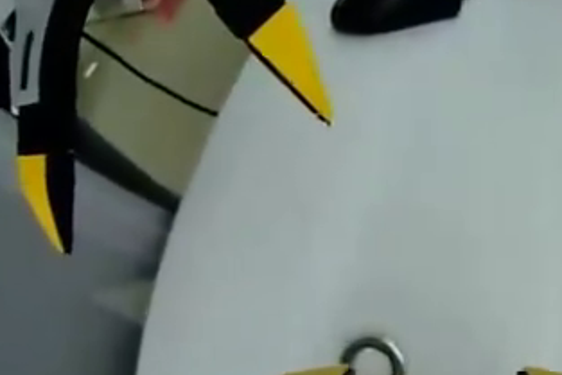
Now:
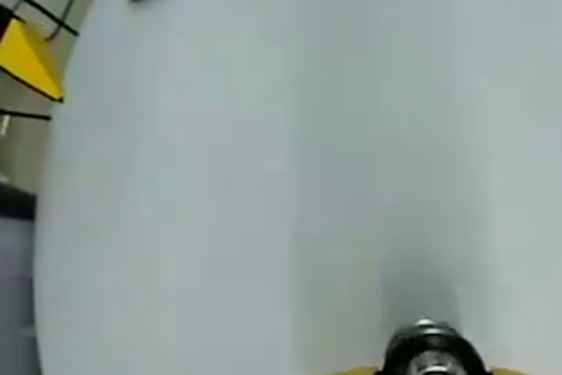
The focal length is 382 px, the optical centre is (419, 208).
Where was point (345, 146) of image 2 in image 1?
[561, 263]
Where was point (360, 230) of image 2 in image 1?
[561, 338]
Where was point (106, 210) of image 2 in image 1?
[290, 245]
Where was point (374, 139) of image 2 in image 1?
out of view
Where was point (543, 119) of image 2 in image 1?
out of view
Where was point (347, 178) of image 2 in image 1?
[559, 291]
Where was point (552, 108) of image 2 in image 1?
out of view
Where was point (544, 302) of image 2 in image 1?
out of view
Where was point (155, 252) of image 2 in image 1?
[351, 307]
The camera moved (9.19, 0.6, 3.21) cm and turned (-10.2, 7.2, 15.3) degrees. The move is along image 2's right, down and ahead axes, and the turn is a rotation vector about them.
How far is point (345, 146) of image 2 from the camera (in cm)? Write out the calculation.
In image 1: (561, 263)
Lens distortion: too large to triangulate
Depth by eye: about 18.5 cm
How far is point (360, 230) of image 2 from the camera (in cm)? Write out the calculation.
In image 1: (561, 338)
Lens distortion: too large to triangulate
Depth by eye: about 17.6 cm
